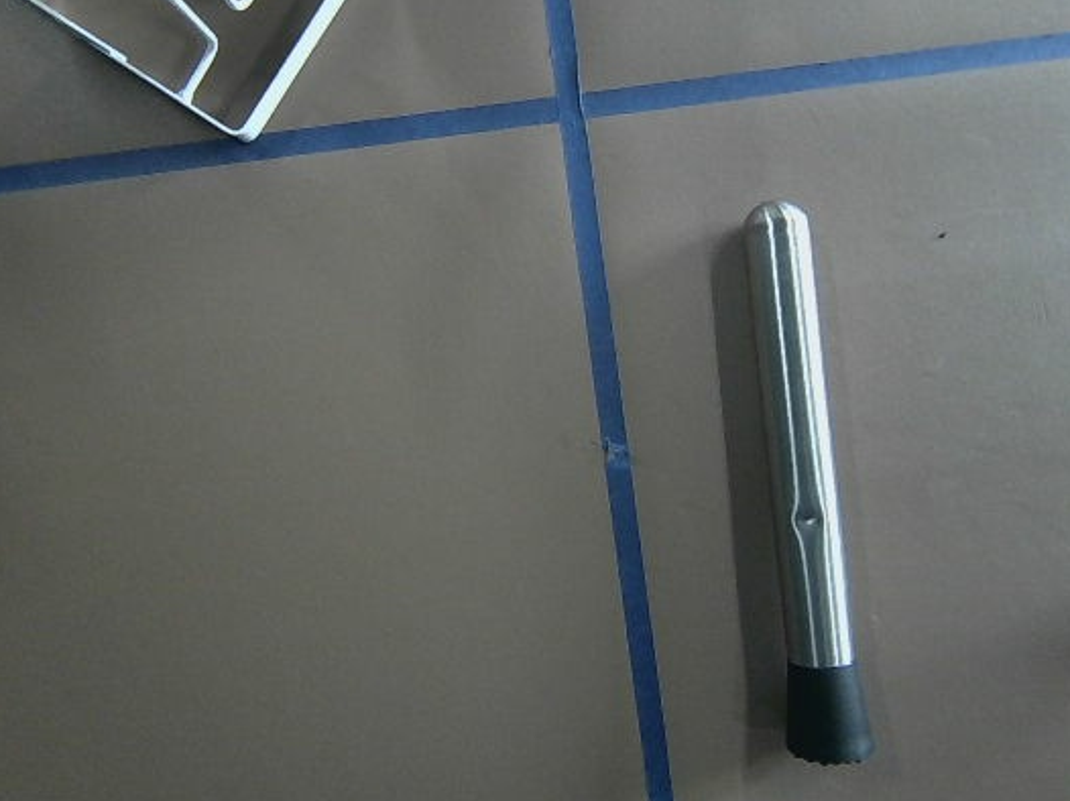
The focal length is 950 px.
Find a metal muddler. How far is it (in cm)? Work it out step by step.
Pixel: (830, 732)
Opposite edges: (763, 206), (833, 763)
Apparent span = √((833 - 763)² + (763 - 206)²) = 561 px
Real span ≈ 20.8 cm
Depth = focal length · real span / apparent span = 950 · 20.8 / 561 = 35.2 cm
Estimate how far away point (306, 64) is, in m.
0.357
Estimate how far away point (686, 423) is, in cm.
36.5
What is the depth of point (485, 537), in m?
0.364
